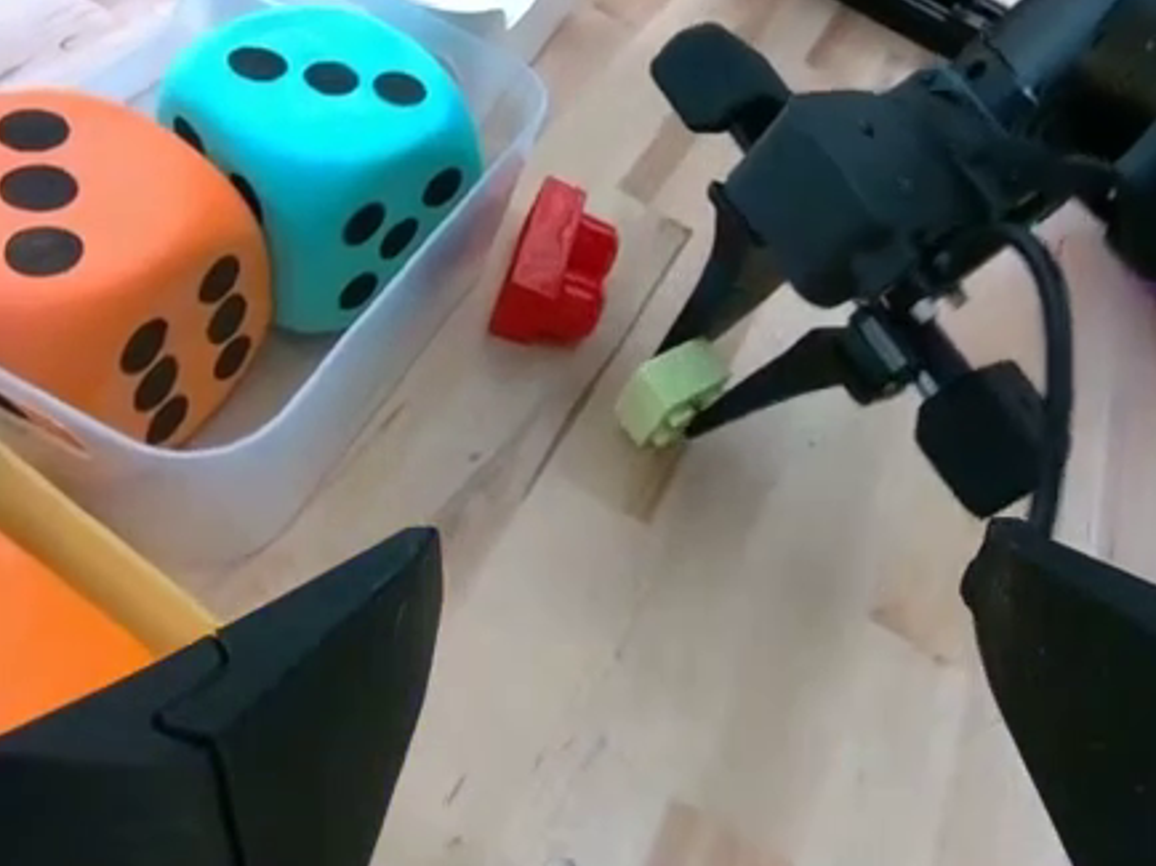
Prompt: Poking the blue block located at (x=312, y=97) so it moves away from the image's vertical centre line: right or left side?
Response: right

Prompt: If a box is put right beside the green block located at (x=675, y=387) on its left-hand side in the picture, is it horizontally closer to the blue block located at (x=312, y=97) than the green block located at (x=675, y=387) is?
Response: yes

